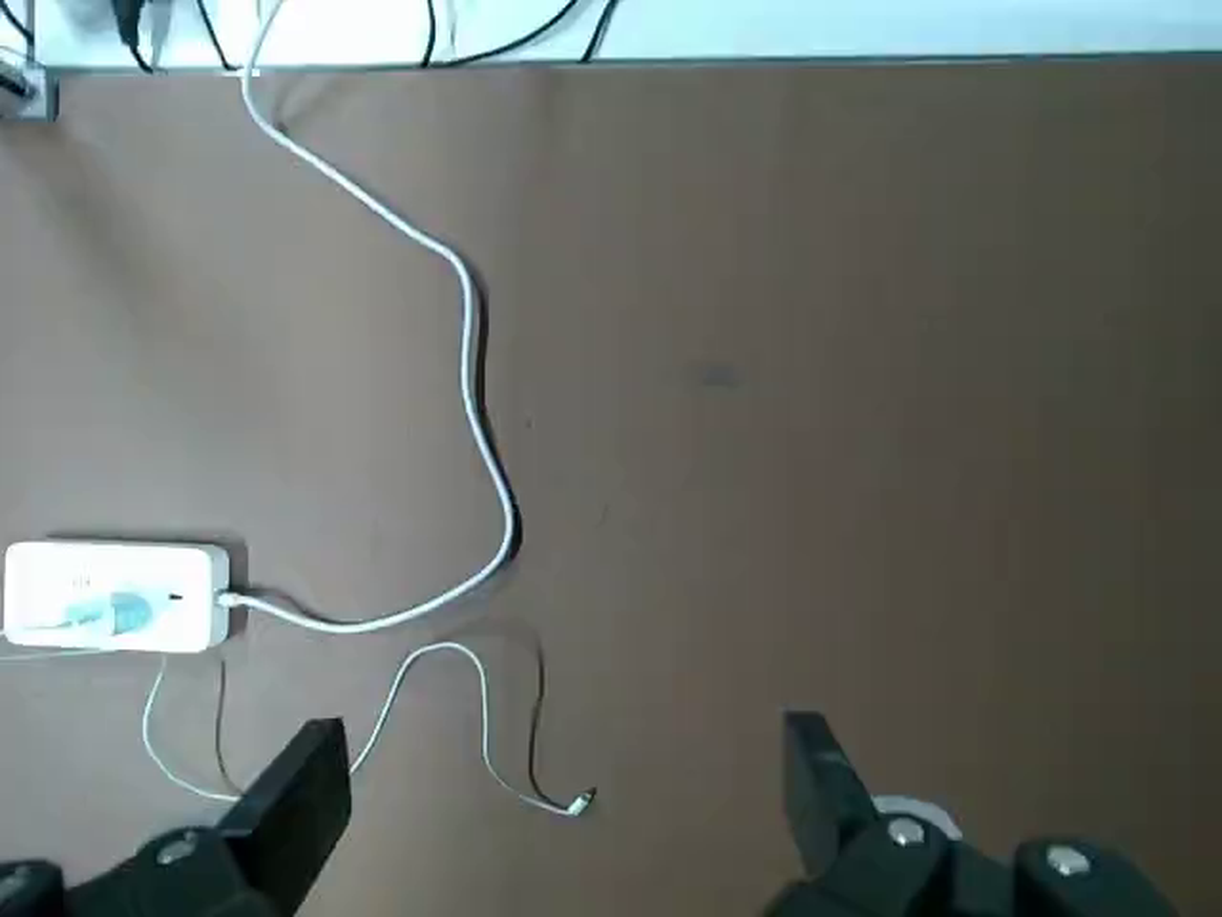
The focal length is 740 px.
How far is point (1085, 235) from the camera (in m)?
0.598
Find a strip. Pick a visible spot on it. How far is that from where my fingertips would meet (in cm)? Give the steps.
Where the fingertips would meet: pixel (573, 720), depth ≈ 15.6 cm
Strip: pixel (117, 595), depth ≈ 61.5 cm
Ahead = object depth − fingertip depth = 61.5 − 15.6 = 45.9 cm
Right of the fingertips ≈ -40.8 cm
Down from the fingertips ≈ 5.7 cm
Distance = √(ahead² + right² + down²) = √(45.9² + (-40.8)² + 5.7²) = 61.7 cm
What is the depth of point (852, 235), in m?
0.609
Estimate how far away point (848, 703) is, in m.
0.614
